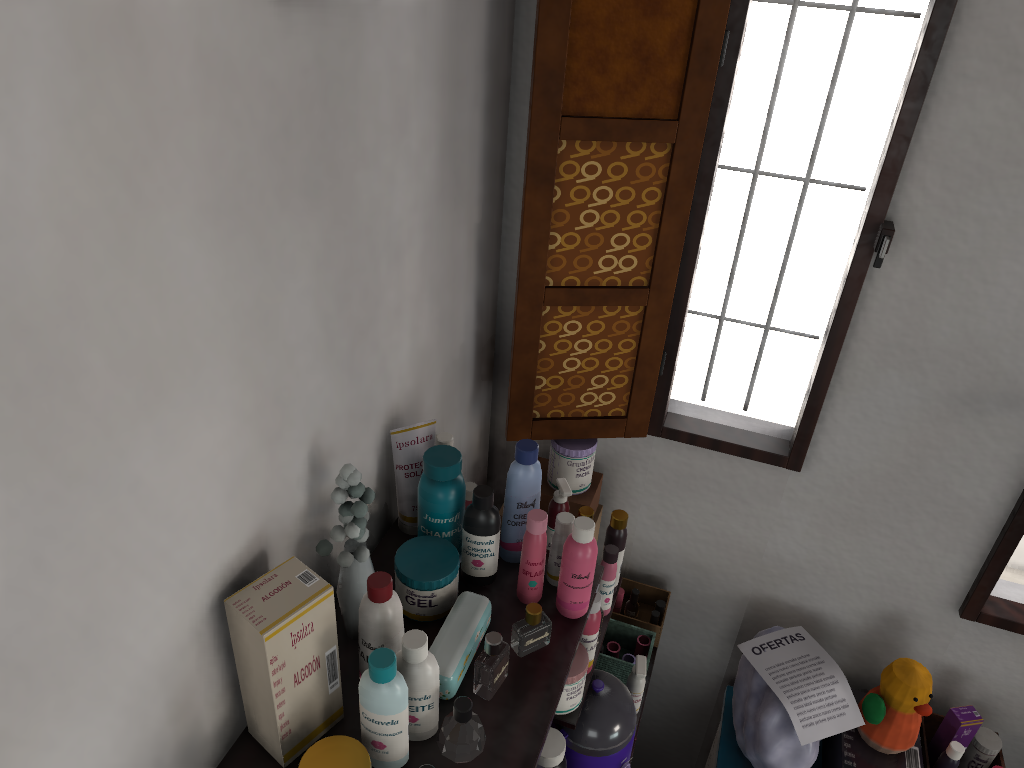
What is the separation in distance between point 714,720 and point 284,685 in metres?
1.416

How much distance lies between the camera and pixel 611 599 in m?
1.457

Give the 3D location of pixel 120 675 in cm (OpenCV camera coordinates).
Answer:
(-35.6, 26.5, 70.3)

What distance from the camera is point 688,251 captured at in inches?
52.95

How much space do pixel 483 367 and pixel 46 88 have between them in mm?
1099

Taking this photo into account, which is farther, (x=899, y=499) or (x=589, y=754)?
(x=899, y=499)

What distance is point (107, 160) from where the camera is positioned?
55.8 centimetres

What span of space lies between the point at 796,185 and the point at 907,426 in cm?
142.0

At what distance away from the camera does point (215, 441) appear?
29.88 inches

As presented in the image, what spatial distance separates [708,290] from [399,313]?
197.8cm

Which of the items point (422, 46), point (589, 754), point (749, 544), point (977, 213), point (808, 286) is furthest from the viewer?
point (808, 286)

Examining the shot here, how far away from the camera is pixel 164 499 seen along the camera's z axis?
0.705m

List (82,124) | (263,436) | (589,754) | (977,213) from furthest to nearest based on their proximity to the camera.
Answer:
1. (589,754)
2. (977,213)
3. (263,436)
4. (82,124)

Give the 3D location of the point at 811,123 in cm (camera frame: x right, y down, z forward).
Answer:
(95.7, -83.3, 247.2)

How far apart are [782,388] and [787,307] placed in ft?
1.101

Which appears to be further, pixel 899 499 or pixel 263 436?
pixel 899 499

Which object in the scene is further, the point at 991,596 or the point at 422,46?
the point at 991,596

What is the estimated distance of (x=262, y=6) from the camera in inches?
26.69

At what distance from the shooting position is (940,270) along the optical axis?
1242mm

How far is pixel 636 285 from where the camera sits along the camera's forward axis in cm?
135.4

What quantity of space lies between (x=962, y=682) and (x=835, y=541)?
43.0 centimetres

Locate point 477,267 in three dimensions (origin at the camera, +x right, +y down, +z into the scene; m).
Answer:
(-0.062, -0.208, 1.383)

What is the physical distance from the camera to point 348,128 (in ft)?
2.821
